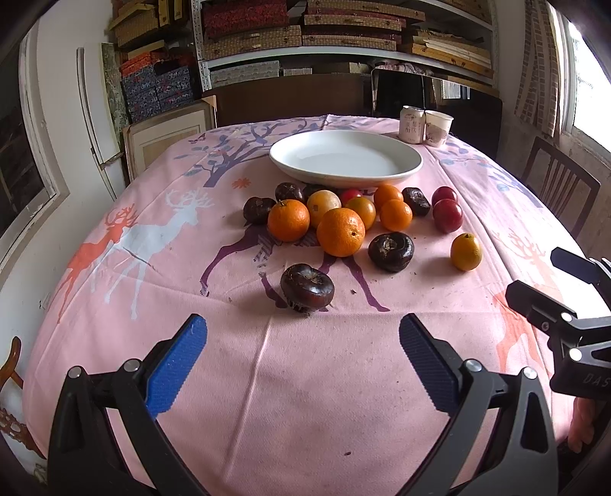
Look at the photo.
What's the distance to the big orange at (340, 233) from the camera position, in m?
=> It's about 0.21 m away.
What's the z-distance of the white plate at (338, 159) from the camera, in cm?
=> Around 40 cm.
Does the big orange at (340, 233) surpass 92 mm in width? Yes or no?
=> no
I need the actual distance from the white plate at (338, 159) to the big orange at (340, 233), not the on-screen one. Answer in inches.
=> Estimated: 10 in.
